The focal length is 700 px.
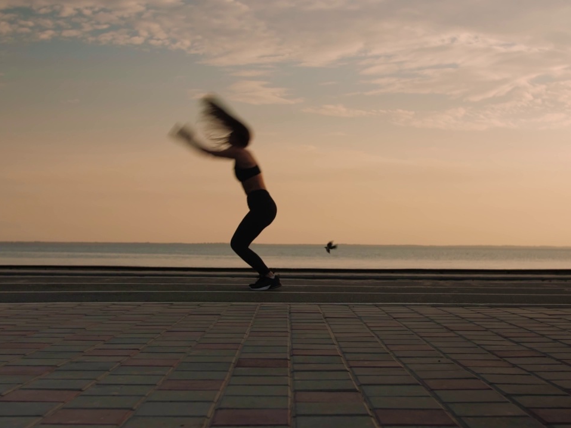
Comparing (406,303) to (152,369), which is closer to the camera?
(152,369)

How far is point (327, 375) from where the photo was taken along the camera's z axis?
4.69 meters

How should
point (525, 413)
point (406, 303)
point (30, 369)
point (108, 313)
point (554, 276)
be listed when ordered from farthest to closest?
point (554, 276)
point (406, 303)
point (108, 313)
point (30, 369)
point (525, 413)

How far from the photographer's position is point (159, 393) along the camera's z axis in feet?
13.6

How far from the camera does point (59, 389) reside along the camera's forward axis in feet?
14.0

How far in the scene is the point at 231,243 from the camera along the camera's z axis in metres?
10.6

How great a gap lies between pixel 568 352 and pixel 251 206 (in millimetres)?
5974

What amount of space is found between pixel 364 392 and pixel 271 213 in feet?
22.0

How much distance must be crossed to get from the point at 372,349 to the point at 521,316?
127 inches

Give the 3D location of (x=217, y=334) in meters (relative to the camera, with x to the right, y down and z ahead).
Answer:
(-0.64, 1.13, 6.63)

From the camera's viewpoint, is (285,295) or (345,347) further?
(285,295)

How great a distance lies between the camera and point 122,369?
488 cm

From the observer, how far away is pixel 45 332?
6.67m

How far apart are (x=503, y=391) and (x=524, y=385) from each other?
230 millimetres

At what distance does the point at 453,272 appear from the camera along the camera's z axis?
64.2ft

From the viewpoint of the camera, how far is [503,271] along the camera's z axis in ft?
65.5

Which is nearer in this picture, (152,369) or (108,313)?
(152,369)

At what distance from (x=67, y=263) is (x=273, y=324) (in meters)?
41.9

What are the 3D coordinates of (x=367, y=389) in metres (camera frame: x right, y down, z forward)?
(0.50, 1.07, 4.24)

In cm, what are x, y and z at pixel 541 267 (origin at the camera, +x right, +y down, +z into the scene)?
(1806, 382, 4847)

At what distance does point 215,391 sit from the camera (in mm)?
4191

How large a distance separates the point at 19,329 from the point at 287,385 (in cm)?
367

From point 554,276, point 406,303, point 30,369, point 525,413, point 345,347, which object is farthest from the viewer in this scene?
point 554,276
